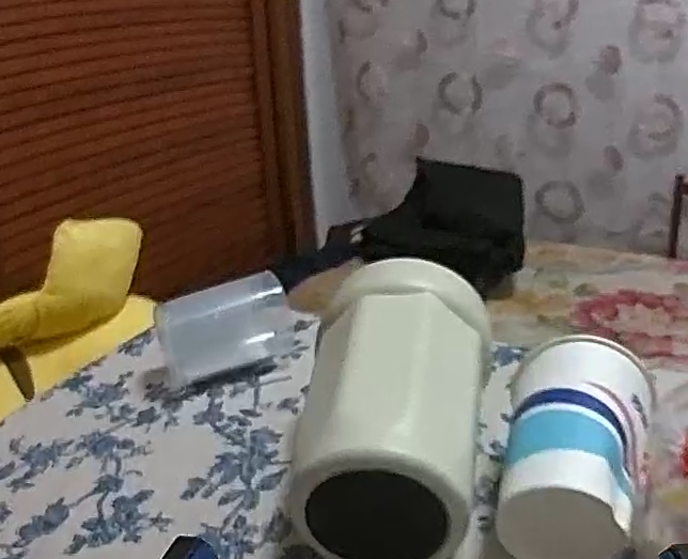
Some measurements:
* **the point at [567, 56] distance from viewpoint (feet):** 6
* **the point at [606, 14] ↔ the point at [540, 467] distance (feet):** 6
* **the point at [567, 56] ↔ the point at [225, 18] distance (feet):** 4
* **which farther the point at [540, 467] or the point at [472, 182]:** point at [472, 182]
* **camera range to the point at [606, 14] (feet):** 6
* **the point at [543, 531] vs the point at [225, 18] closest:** point at [543, 531]
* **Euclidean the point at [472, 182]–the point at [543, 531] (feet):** 4
